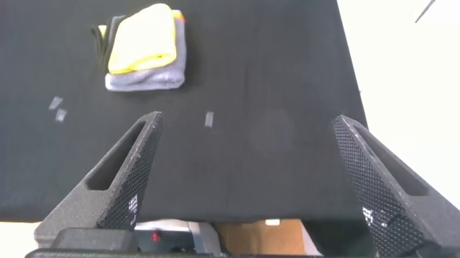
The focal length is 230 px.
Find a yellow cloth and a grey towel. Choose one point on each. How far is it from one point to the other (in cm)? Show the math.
Yellow cloth: pixel (144, 42), depth ≈ 43.7 cm
Grey towel: pixel (162, 78), depth ≈ 46.7 cm
Gap across the image ≈ 6.6 cm
Depth gap = 46.7 − 43.7 = 3.0 cm
Straight-line distance = √(gap across the image² + depth gap²) = √(6.6² + 3.0²) = 7.2 cm
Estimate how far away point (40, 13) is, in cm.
62.9
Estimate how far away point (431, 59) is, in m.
0.46
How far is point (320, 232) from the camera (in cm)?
37.7
